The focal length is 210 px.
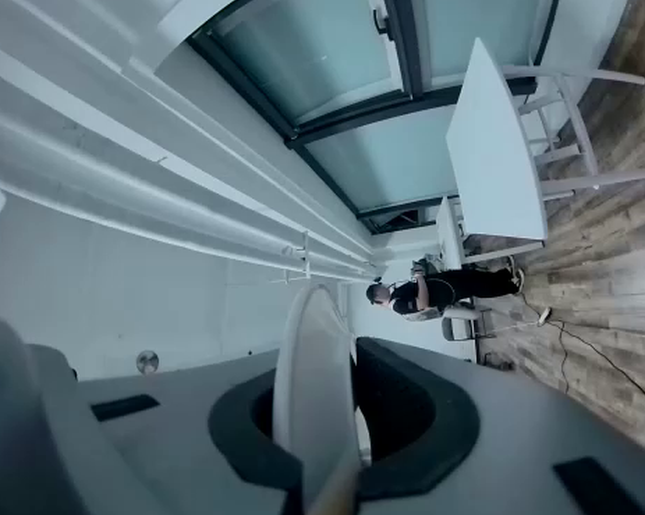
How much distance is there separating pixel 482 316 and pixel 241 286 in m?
3.741

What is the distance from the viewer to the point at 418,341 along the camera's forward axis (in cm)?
376.7

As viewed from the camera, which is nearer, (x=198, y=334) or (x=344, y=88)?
(x=344, y=88)

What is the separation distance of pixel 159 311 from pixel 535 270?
10.967 feet

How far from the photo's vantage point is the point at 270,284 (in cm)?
308.7

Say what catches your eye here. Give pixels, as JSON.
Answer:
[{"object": "plate", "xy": [312, 387]}]

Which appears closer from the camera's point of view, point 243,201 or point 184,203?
point 184,203

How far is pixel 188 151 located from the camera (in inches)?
35.93

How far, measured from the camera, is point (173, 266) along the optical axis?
184.8cm

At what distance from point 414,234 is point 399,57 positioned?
2.862 metres

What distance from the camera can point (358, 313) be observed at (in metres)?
4.448

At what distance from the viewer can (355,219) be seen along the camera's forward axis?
2.771 m

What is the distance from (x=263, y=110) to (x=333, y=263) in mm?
2098

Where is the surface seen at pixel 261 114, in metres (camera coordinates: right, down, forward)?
(-0.388, -0.843, 1.093)

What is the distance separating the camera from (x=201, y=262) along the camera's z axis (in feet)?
6.968

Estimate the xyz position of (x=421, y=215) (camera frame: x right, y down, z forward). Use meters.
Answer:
(1.474, -0.627, 2.891)

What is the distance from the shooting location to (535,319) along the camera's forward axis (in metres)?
1.352
